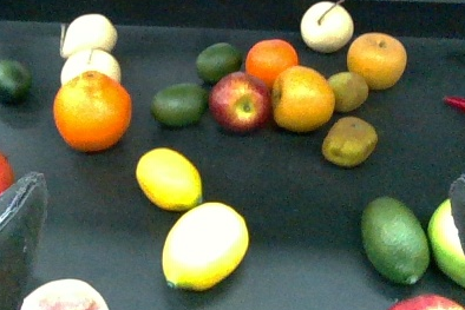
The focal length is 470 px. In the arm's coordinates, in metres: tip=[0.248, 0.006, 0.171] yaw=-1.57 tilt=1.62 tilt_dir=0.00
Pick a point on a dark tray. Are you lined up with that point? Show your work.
Dark tray: pixel (305, 298)
Going straight down, the gripper lands: below the image
Gap right in the image ≈ 0.075 m
Gap up in the image ≈ 0.219 m
Image right, in the arm's axes = (cos(yaw), sin(yaw)) = (cos(-1.57), sin(-1.57)) = (0.001, -1.000)
Image up, in the arm's axes = (-sin(yaw), cos(yaw)) = (1.000, 0.001)
Move = gap right * image right + gap up * image up = 0.075 * (0.001, -1.000) + 0.219 * (1.000, 0.001) = (0.219, -0.075) m
Target = tip + move = (0.248, 0.006) + (0.219, -0.075) = (0.467, -0.069) m
Length of the move = sqrt(0.219^2 + (-0.075)^2) = 0.231 m
Lined up (within 0.02 m)? 0.231 >= 0.02, so no
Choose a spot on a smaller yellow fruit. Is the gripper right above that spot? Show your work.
Smaller yellow fruit: pixel (168, 177)
Going straight down, the gripper lands: below the image
Gap right in the image ≈ -0.057 m
Gap up in the image ≈ 0.336 m
Image right, in the arm's axes = (cos(yaw), sin(yaw)) = (cos(-1.57), sin(-1.57)) = (0.001, -1.000)
Image up, in the arm's axes = (-sin(yaw), cos(yaw)) = (1.000, 0.001)
Move = gap right * image right + gap up * image up = -0.057 * (0.001, -1.000) + 0.336 * (1.000, 0.001) = (0.336, 0.057) m
Target = tip + move = (0.248, 0.006) + (0.336, 0.057) = (0.584, 0.063) m
Length of the move = sqrt(0.336^2 + 0.057^2) = 0.341 m
Lined up (within 0.02 m)? 0.341 >= 0.02, so no
